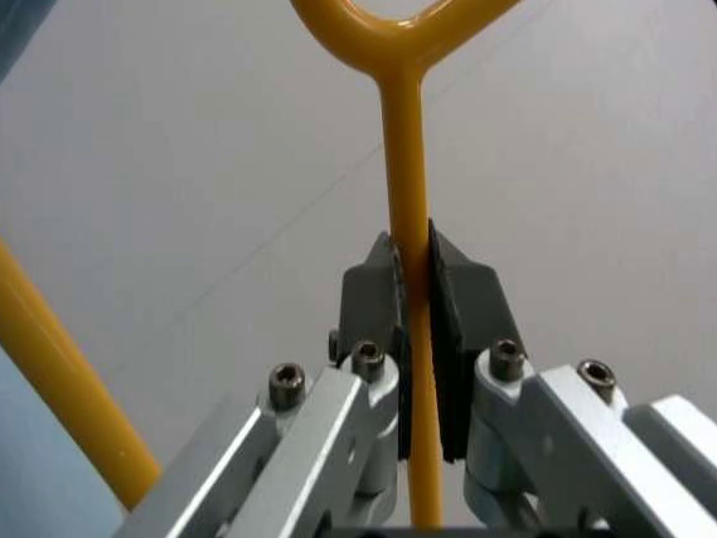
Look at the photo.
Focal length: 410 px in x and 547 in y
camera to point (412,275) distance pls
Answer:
12.0 centimeters
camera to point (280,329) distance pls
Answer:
58.9 centimeters
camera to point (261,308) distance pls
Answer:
58.9 centimeters
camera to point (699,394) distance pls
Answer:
67.9 centimeters
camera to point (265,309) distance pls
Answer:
58.9 centimeters
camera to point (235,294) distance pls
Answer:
58.9 centimeters
